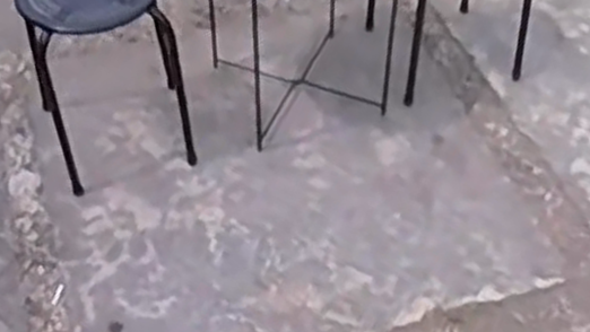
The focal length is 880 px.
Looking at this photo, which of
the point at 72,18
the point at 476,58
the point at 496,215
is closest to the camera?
the point at 72,18

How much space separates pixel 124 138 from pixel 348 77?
0.565m

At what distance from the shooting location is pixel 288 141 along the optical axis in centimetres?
204.9

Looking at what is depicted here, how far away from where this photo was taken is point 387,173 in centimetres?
198.7

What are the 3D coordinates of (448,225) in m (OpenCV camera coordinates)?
(0.323, 0.125, 1.872)

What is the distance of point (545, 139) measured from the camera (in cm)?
207.0

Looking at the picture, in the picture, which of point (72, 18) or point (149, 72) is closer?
point (72, 18)

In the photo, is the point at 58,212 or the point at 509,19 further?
the point at 509,19

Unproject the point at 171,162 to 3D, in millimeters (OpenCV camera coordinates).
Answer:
(-283, -9, 2012)

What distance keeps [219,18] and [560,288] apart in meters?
1.015

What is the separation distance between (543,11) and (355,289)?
100.6 centimetres

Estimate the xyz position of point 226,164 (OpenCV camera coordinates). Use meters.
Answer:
(-0.156, -0.004, 1.999)

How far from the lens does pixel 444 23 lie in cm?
231.9

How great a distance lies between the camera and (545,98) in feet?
7.045

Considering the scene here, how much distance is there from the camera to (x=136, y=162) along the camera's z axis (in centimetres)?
200.6

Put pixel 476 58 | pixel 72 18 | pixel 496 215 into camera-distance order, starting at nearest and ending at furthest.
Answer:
pixel 72 18 < pixel 496 215 < pixel 476 58

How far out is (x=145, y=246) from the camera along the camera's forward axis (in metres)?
1.846

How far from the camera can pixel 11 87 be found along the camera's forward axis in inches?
83.52

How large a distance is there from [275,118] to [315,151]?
0.444ft

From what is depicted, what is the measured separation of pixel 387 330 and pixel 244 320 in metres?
0.277

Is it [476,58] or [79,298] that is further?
[476,58]

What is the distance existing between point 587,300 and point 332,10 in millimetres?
965

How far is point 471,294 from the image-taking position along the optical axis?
1.777m
